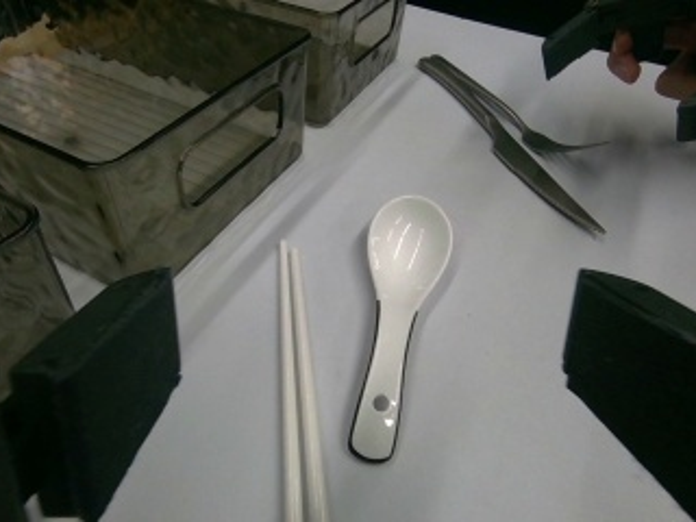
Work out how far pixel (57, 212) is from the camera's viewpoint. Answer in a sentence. The z-distance from the camera to pixel (57, 212) is 19.2 centimeters.
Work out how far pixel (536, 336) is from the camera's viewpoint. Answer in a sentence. The z-distance from the camera to pixel (536, 336) is 22.9 centimeters.
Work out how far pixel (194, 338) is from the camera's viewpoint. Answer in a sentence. The z-distance from the camera to pixel (194, 338) is 20.7 centimeters.
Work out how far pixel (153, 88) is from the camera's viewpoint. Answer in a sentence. The z-distance from the camera to pixel (153, 88) is 33.8 centimeters.
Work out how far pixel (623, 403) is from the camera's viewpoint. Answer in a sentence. The z-distance from the camera to pixel (623, 403) is 8.1 centimeters.
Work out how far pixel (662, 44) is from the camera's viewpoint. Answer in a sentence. The z-distance from the camera to pixel (662, 44) is 29.9 centimeters.
